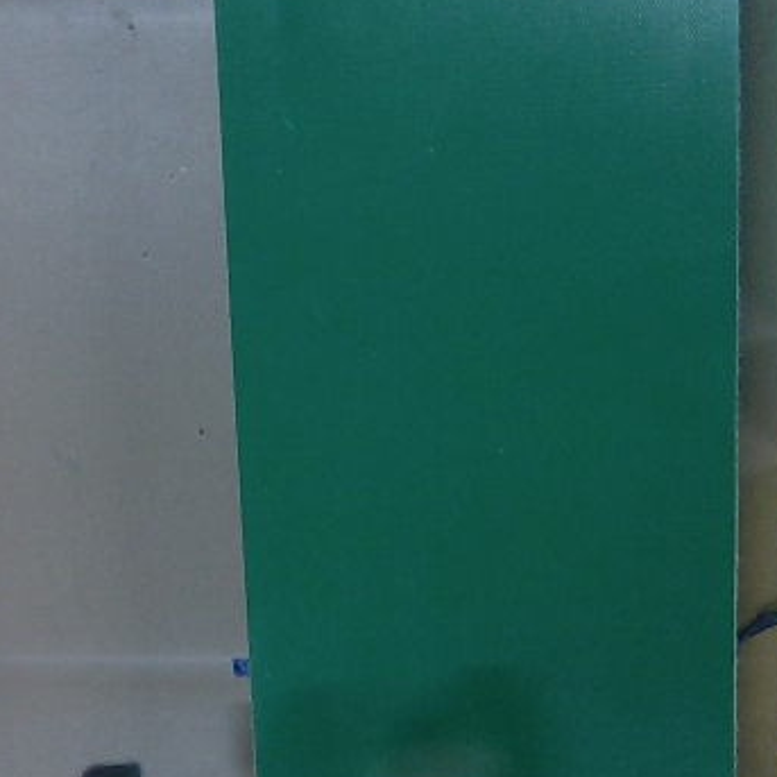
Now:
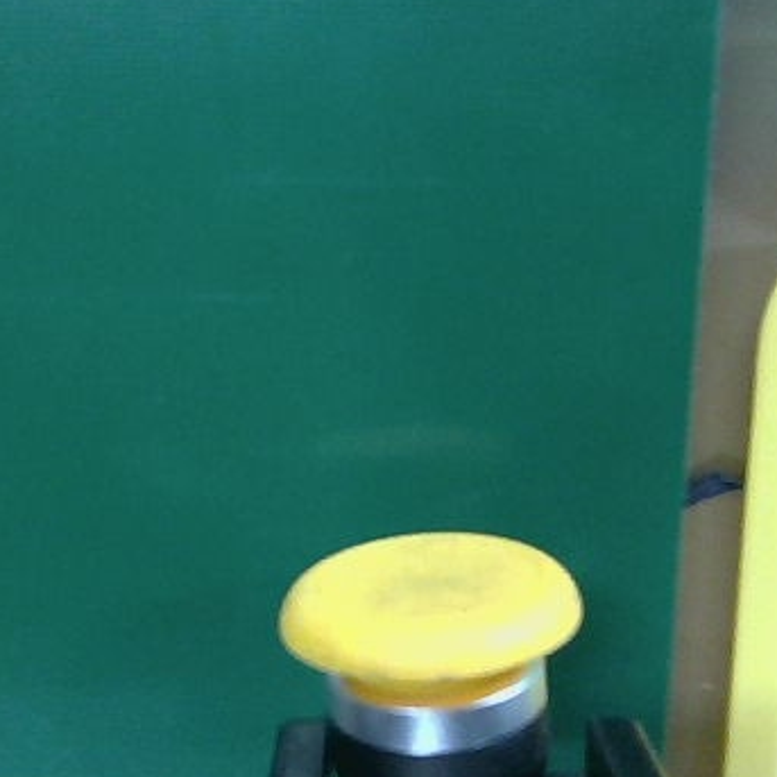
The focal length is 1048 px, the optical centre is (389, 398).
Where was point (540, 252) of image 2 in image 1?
[643, 514]
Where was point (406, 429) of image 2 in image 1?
[572, 612]
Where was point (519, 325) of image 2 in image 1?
[634, 554]
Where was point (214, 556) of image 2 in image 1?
[467, 685]
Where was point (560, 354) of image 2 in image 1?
[658, 569]
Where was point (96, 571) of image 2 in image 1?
[402, 694]
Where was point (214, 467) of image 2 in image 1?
[466, 636]
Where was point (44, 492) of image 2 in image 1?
[374, 651]
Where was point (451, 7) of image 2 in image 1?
[588, 389]
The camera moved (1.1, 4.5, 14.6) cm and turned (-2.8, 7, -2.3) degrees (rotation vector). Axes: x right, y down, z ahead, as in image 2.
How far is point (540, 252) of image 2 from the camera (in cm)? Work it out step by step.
Match in image 1: (643, 514)
Lens distortion: small
Corrected for the turn = (643, 514) rotated by (2.8, -7, 2.3) degrees = (506, 468)
Shift in y = 468 − 252 = 216 px
Pixels from centre = 468 − 398 = 70 px
Depth = (focal length × move down − pixels from centre × move ahead) ÷ shift = (1048 × 4.5 − 70 × 14.6) ÷ 216 = (4716 − 1022) ÷ 216 = 3694 ÷ 216 = 17.1 cm
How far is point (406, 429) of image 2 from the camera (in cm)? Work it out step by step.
Match in image 1: (572, 612)
Lens distortion: small
Corrected for the turn = (572, 612) rotated by (2.8, -7, 2.3) degrees = (434, 561)
Shift in y = 561 − 429 = 132 px
Pixels from centre = 561 − 398 = 163 px
Depth = (focal length × move down − pixels from centre × move ahead) ÷ shift = (1048 × 4.5 − 163 × 14.6) ÷ 132 = (4716 − 2379.8) ÷ 132 = 2336.2 ÷ 132 = 17.7 cm
